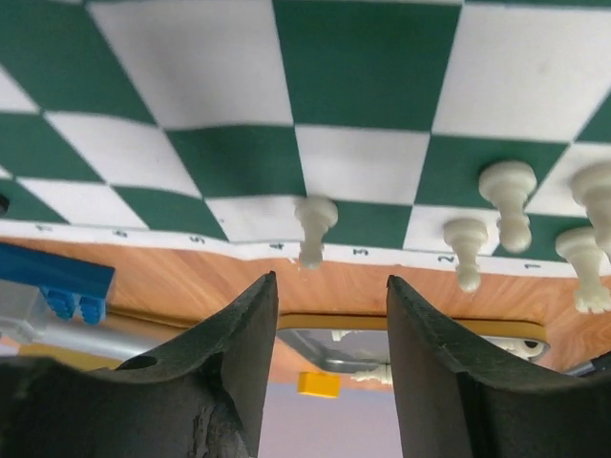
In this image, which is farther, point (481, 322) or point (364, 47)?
point (481, 322)

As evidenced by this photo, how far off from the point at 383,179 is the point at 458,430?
83 mm

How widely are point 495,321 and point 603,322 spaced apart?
6.1 cm

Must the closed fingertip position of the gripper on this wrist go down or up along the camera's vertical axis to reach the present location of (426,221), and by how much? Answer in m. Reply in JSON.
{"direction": "up", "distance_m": 0.022}

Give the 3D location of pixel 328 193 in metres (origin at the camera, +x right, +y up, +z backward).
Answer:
(0.008, 0.012, -0.142)

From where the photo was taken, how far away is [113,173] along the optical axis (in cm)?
14.9

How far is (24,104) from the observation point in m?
0.12

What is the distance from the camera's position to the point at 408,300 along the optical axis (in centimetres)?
11.2

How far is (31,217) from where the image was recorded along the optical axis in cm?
19.3

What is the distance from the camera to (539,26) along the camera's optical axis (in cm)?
7.7

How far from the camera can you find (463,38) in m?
0.08

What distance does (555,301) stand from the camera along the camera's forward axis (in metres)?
0.21

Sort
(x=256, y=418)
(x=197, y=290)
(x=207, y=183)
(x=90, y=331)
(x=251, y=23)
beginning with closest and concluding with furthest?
(x=251, y=23), (x=256, y=418), (x=207, y=183), (x=197, y=290), (x=90, y=331)

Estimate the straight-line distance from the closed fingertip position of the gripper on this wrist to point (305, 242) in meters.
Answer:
0.02

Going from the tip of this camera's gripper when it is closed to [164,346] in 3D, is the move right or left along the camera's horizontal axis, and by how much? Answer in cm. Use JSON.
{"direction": "left", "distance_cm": 3.8}

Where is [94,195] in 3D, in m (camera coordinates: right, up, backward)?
(-0.082, 0.013, -0.166)

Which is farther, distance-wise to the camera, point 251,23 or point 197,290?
point 197,290

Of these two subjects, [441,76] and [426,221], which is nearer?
[441,76]

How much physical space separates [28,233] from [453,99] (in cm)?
20.9

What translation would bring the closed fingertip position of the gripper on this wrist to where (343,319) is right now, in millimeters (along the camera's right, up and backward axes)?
(16, -41, -126)

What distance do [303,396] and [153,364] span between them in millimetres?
657

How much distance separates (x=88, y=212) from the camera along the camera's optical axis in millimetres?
180

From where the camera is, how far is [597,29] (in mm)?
75

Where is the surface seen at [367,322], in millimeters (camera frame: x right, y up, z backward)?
(41, -61, -269)

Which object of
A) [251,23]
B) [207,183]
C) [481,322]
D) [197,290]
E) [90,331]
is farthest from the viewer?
[90,331]

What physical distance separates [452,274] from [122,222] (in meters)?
0.15

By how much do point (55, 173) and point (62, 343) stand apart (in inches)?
8.41
